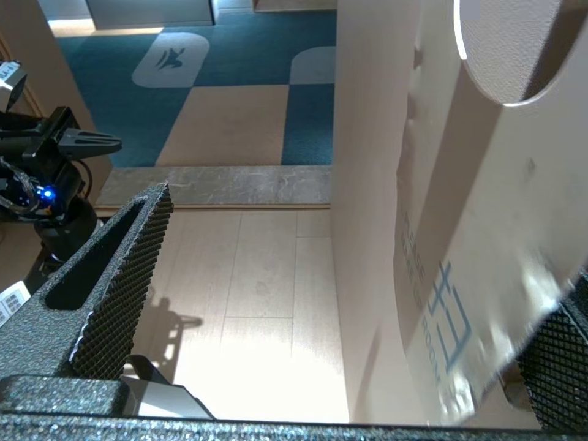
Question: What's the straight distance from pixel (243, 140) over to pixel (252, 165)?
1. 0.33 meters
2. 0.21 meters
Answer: 2. 0.21 meters

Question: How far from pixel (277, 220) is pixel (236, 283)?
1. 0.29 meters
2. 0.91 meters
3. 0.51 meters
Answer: 1. 0.29 meters

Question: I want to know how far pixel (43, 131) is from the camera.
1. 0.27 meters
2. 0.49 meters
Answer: 2. 0.49 meters

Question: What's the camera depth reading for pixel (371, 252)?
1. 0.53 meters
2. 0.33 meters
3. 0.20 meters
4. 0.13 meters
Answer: 1. 0.53 meters

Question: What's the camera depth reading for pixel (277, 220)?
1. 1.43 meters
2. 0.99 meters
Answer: 1. 1.43 meters

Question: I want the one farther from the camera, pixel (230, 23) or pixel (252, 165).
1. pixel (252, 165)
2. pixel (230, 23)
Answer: 2. pixel (230, 23)

